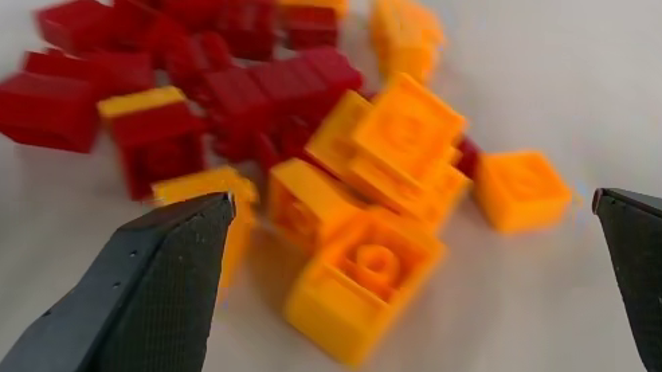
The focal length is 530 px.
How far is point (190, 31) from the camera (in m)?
0.278
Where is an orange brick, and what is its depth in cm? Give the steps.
Location: (360, 284)
Edges: (313, 342), (410, 220)
Span in the image = √((410 - 313)² + (342 - 220)²) = 156 px
Real span ≈ 5.7 cm
Depth = focal length · real span / span in the image = 530 · 5.7 / 156 = 19.4 cm
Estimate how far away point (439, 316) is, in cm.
19.7
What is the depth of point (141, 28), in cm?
26.7
